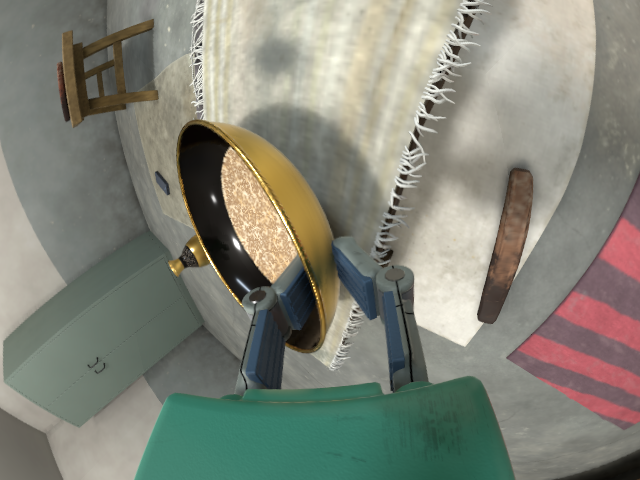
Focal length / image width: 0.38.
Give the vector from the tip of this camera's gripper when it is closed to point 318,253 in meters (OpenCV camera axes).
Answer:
(-0.006, -0.008, -0.016)

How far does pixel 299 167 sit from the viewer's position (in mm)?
187

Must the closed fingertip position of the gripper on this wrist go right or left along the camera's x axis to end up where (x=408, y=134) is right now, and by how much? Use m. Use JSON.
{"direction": "right", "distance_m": 0.044}

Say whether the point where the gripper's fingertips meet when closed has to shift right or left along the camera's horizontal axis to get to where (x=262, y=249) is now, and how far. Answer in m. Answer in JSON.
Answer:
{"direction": "left", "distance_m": 0.062}

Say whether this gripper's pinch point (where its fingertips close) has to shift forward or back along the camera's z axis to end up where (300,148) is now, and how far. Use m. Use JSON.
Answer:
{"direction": "forward", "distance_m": 0.050}

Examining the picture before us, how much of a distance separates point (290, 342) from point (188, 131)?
0.604 feet

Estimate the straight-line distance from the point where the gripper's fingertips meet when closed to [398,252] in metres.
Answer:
0.32

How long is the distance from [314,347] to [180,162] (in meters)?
0.18

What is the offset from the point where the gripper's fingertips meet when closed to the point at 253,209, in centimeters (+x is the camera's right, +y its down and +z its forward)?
(-6.4, -4.1, 8.4)

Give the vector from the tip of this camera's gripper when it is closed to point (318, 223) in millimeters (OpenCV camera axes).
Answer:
(-6, -22, -11)

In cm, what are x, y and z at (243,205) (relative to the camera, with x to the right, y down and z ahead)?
(-7.2, -3.3, 22.2)

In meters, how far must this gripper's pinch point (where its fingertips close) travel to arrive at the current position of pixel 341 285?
0.11

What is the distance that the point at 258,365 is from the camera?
68 mm

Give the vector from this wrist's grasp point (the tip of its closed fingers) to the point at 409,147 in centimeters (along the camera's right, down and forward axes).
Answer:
(4.7, -6.8, 0.3)

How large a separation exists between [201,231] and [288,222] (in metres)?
0.18

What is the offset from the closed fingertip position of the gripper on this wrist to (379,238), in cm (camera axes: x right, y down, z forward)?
(3.7, -1.5, 4.3)

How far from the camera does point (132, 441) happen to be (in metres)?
1.18

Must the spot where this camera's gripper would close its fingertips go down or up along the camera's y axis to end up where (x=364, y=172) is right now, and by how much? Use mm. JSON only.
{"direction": "up", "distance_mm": 58}

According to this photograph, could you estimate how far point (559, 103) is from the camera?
0.15 m

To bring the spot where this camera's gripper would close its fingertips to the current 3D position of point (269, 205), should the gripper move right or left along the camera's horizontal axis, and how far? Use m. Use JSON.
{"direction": "left", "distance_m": 0.045}
